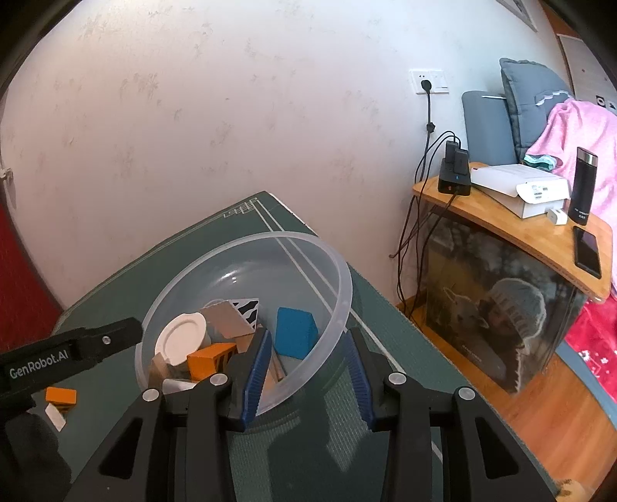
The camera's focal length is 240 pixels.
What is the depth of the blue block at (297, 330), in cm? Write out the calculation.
Physical span ≈ 3.7 cm
Opposite edges: (294, 358), (300, 309)
Span in the image = √((300 - 294)² + (358 - 309)²) = 49 px
Distance = focal length · physical span / span in the image = 240 · 3.7 / 49 = 18.1 cm
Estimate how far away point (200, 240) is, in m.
0.423
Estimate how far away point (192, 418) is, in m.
0.054
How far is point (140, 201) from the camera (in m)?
0.450
